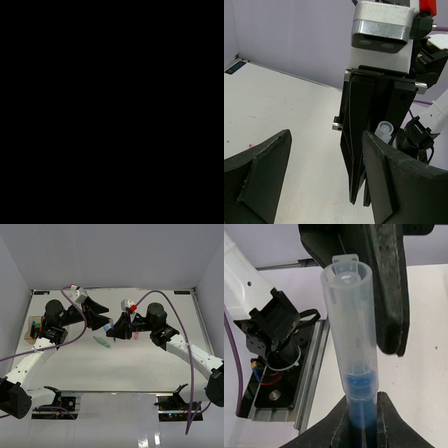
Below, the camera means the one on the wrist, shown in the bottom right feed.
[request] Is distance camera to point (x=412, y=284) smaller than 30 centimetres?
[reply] no
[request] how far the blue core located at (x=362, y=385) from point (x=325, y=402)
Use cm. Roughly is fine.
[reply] 42
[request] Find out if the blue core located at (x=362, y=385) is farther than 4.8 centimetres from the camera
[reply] yes
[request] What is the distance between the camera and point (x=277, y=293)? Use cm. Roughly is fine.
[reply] 48
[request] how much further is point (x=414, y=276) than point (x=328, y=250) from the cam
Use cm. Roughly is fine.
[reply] 54
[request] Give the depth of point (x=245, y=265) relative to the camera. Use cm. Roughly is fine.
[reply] 45
